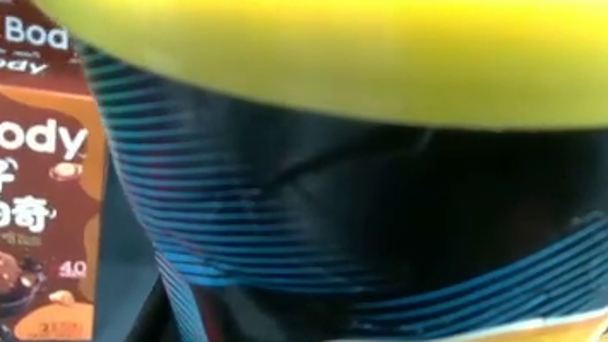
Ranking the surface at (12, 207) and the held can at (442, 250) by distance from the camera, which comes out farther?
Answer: surface at (12, 207)
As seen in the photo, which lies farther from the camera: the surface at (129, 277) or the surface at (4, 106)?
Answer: surface at (129, 277)
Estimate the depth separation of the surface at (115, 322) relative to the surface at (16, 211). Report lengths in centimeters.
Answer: 7.9
